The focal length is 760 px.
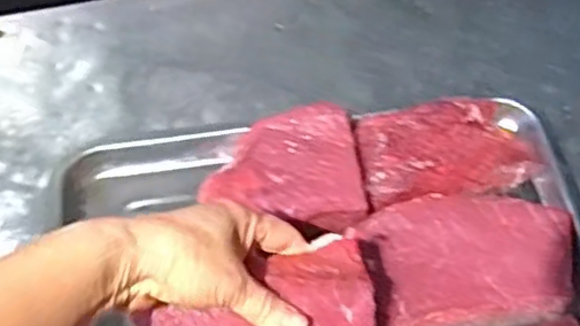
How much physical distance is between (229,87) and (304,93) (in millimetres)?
65

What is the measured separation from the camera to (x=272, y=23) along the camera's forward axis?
0.705 metres

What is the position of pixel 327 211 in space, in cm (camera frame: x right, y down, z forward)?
(2.7, 3.5, 54.8)

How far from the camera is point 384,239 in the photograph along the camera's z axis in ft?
1.808

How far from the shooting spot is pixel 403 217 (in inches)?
21.98

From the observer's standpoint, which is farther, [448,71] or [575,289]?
[448,71]

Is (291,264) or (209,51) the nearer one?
(291,264)

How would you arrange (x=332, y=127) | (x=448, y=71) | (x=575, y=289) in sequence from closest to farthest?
(x=575, y=289) < (x=332, y=127) < (x=448, y=71)

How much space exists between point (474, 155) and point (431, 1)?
212 mm

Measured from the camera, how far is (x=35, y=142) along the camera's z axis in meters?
0.640

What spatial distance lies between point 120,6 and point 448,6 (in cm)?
30.6

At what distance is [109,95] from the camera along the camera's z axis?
68.1 centimetres

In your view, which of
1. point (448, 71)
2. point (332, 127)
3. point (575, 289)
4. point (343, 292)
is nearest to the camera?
point (343, 292)

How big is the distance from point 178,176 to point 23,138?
0.429ft

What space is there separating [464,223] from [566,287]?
8.5 centimetres

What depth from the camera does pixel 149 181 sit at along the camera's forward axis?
0.617m

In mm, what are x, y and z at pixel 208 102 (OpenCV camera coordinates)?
(-68, -50, 663)

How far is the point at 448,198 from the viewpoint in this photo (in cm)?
56.2

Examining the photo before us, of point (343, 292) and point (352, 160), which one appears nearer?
point (343, 292)

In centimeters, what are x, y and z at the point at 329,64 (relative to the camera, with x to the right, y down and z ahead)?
(3.5, -8.6, 68.2)

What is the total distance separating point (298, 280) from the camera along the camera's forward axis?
17.77 inches

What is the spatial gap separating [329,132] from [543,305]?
0.203 m

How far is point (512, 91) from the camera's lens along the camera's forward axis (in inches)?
25.96
